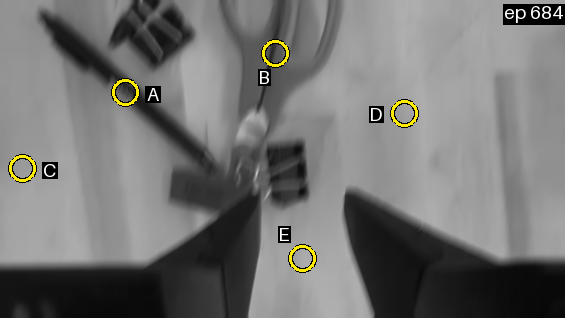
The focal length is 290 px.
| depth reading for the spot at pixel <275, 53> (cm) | 16 |
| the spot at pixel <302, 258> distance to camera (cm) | 17 |
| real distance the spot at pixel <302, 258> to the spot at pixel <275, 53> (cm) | 12 |
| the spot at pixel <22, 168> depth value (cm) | 18 |
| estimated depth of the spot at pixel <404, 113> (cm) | 16 |
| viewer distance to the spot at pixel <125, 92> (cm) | 17 |
